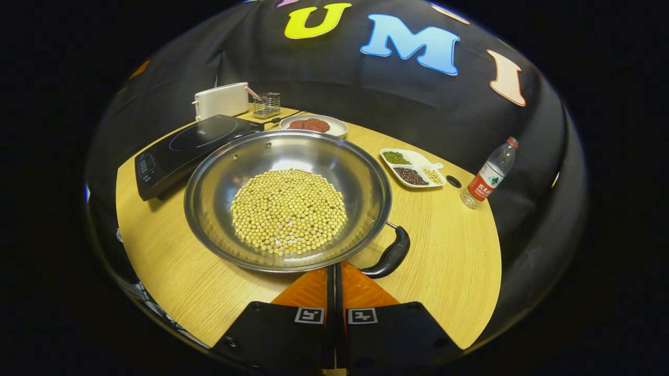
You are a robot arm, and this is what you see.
Input: Which of these two is further from the camera: the surface at (460, 131), the desk at (450, 261)?
Output: The surface at (460, 131).
Input: I want to know how far the surface at (229, 189) is from the camera. Use m.
Output: 0.223 m.
Input: Work out how much farther the surface at (385, 145) lies from the camera than the surface at (244, 191) does. Use m.
Output: 0.274 m.
Input: Of the surface at (399, 215) and the surface at (221, 172), which is a longer way from the camera?
Output: The surface at (399, 215).
Input: Is the surface at (473, 183) nearer than 0.1 m to the camera or not?
Output: No.
